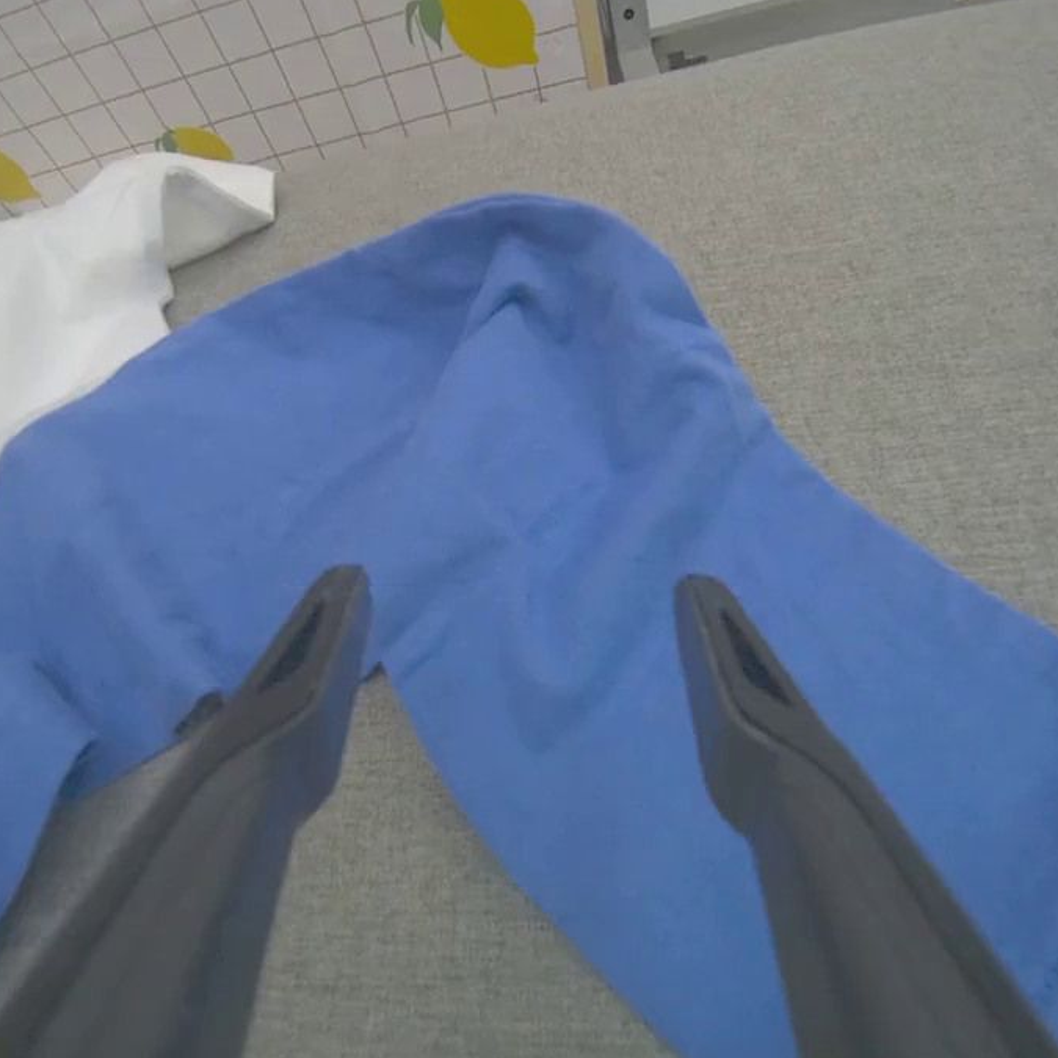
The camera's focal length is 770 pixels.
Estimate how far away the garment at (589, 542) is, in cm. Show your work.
Actual size ~ 14.4 cm
Opposite edges: (554, 921), (620, 223)
Apparent size = sqrt((620 - 554)**2 + (921 - 223)**2) = 701 px
Depth = focal length * actual size / apparent size = 770 * 14.4 / 701 = 15.8 cm
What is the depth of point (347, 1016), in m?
0.143
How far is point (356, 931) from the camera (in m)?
0.151
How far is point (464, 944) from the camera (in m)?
0.146
